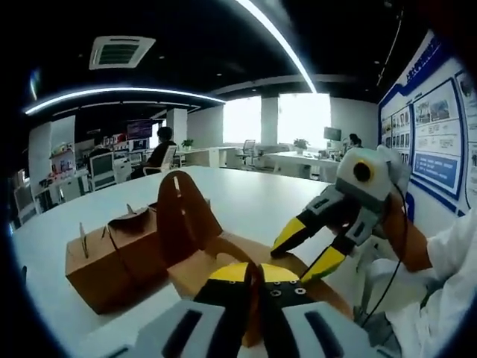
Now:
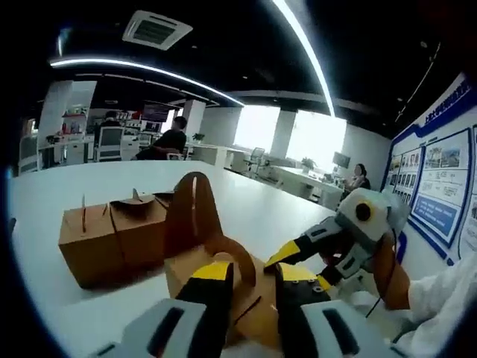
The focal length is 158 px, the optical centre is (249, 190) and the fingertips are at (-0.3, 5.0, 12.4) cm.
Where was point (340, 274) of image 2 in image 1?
[353, 241]
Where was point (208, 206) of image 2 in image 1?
[198, 206]
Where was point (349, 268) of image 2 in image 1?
[361, 234]
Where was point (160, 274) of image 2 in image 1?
[168, 284]
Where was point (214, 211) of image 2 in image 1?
[207, 210]
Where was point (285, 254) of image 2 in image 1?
[290, 233]
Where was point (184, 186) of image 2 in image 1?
[166, 188]
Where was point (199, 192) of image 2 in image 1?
[184, 192]
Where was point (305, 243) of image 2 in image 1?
[310, 218]
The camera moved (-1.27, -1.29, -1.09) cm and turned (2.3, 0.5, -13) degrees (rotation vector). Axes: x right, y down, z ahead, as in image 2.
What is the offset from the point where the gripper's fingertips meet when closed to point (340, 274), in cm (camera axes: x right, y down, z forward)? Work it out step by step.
Same point in image 1: (353, 241)
Lens distortion: too large to triangulate
Estimated depth ≈ 13.8 cm
Right of the camera ≈ 10.3 cm
Down from the camera ≈ 9.4 cm
From the fingertips = (right, down, depth) - fingertips = (10.3, 9.4, 13.8) - (-0.3, 5.0, 12.4) = (10.6, 4.4, 1.4) cm
Between the fingers? no
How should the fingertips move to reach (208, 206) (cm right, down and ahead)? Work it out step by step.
Same point in image 1: (198, 206)
Lens distortion: small
With the camera's turn undone = (198, 206) rotated by (-2.3, -0.5, 13) degrees = (193, 200)
Shift in x = 193 - 208 = -15 px
Pixels from centre = 193 - 249 = -56 px
Depth = (focal length * move right - pixels from centre * move ahead) / shift = (158 * (-1.27) - (-56) * (-1.09)) / (-15) = (-200.66 - 61.04) / (-15) = -261.7 / (-15) = 17.4 cm
Right of the camera ≈ -4.7 cm
Down from the camera ≈ 1.7 cm
From the fingertips = (right, down, depth) - fingertips = (-4.7, 1.7, 17.4) - (-0.3, 5.0, 12.4) = (-4.4, -3.3, 5.0) cm
Between the fingers? no
